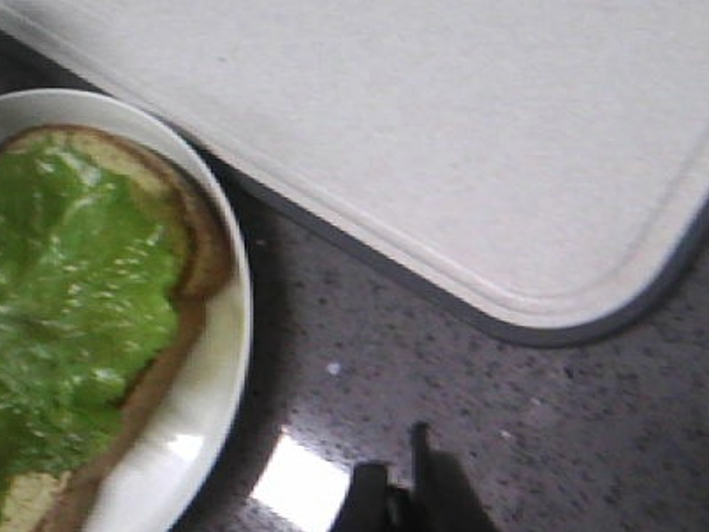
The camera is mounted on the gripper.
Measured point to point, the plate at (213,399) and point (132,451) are 0.033m apart.
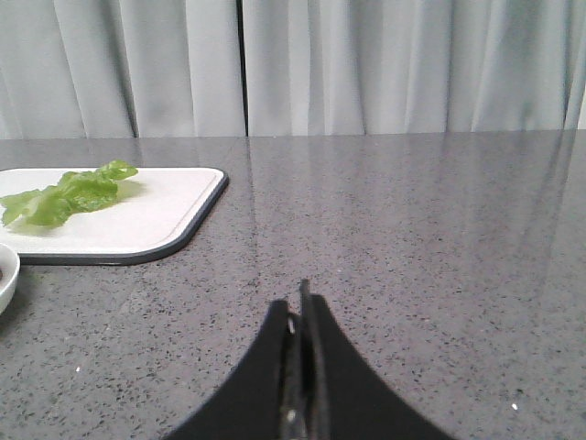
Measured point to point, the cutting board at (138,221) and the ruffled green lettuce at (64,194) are 0.097m apart.
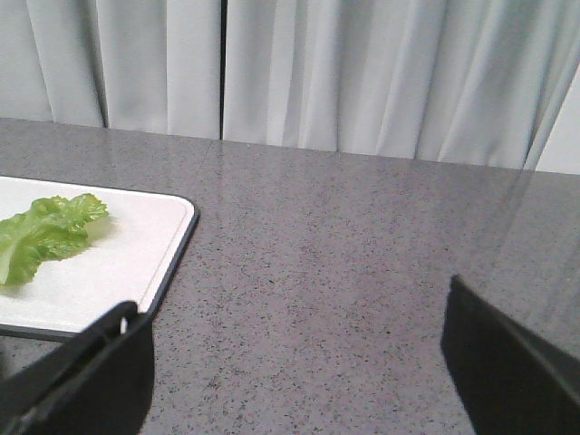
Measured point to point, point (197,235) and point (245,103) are 0.288m apart.
